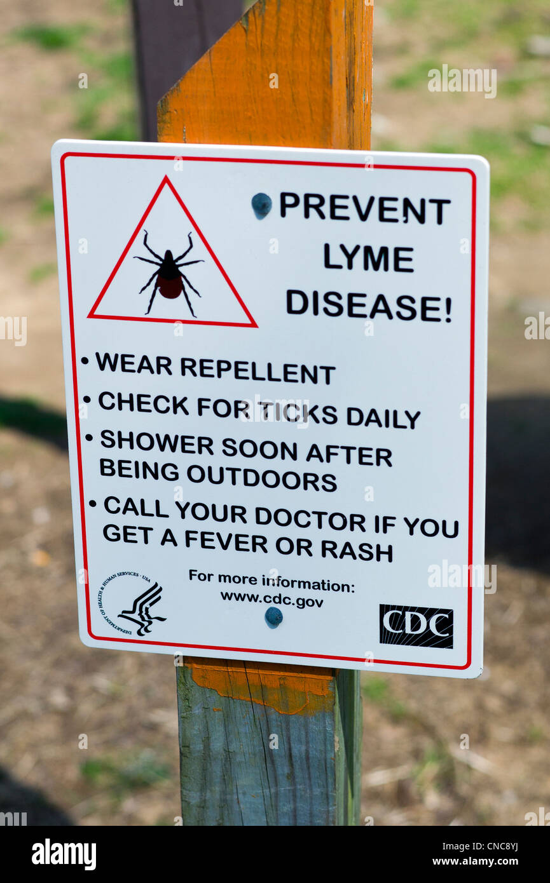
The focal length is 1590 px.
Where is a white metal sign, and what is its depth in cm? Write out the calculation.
Position in the image: (278, 401)
Edges: (233, 149), (322, 661)
Size in pixels = √((322 - 233)² + (661 - 149)²) = 520 px
Physical size ≈ 30.5 cm
Depth = focal length · physical size / size in pixels = 1590 · 30.5 / 520 = 93.3 cm
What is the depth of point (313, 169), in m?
0.884
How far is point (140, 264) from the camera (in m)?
0.921
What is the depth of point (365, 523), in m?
0.937
